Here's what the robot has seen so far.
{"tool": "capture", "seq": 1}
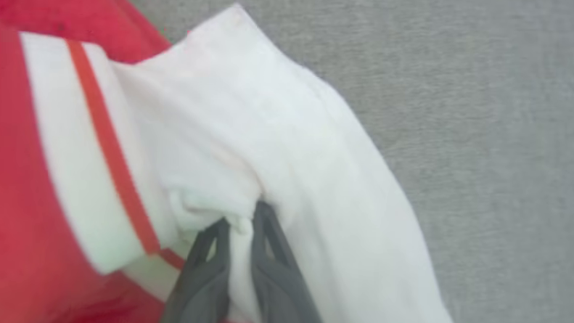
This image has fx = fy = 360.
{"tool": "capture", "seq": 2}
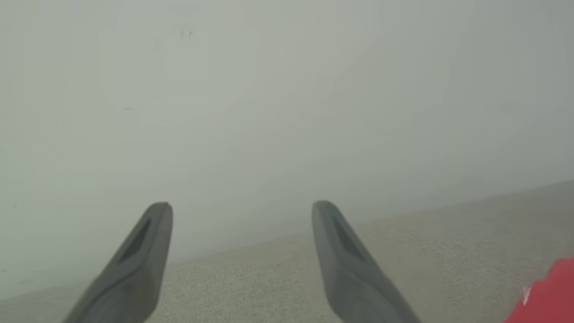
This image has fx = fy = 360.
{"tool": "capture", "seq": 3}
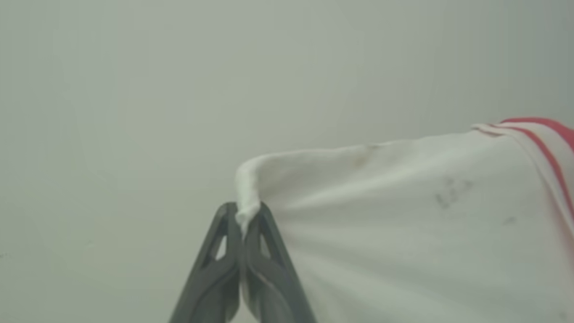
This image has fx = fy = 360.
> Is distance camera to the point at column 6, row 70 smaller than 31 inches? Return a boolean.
true
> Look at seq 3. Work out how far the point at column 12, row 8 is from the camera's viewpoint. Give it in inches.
16.9 inches.
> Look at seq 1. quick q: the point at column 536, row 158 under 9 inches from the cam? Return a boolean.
true
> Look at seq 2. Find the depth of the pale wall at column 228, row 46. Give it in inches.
The pale wall at column 228, row 46 sits about 20.2 inches away.
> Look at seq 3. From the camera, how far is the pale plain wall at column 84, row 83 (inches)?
Around 18.1 inches.
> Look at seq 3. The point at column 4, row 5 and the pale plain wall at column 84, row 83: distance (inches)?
About 5.3 inches, straight-line.
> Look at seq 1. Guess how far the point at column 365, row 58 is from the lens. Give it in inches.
Around 6.2 inches.
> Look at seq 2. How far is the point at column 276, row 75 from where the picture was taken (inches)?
Depth: 21.3 inches.
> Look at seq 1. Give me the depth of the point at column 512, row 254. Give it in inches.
Around 6.0 inches.
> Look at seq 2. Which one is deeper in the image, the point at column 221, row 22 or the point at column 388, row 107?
The point at column 388, row 107, by depth.
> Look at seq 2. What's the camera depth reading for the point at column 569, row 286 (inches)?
10.5 inches from the camera.
